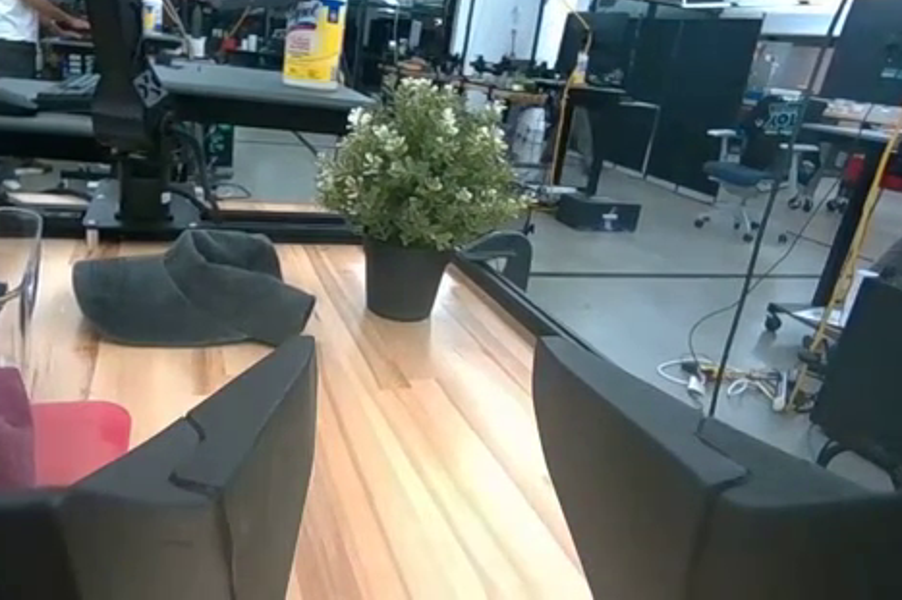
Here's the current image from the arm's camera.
If the gripper moves 30 centimetres in the direction it points, is it still short of the dark cloth @ [194, 298], or not?
A. No
B. Yes
Answer: B
Does reaching the dark cloth @ [194, 298] mean moving the hand left or right?
A. right
B. left
Answer: B
